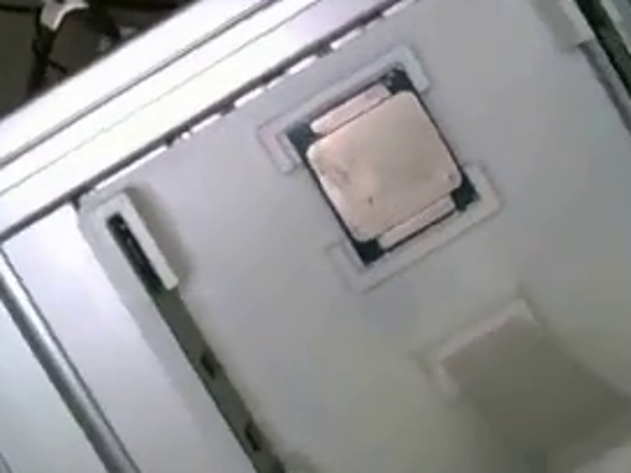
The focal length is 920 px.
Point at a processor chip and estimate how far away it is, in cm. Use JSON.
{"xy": [388, 175], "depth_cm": 30.2}
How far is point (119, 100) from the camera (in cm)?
32.5
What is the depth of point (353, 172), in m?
0.302
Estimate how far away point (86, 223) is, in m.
0.317
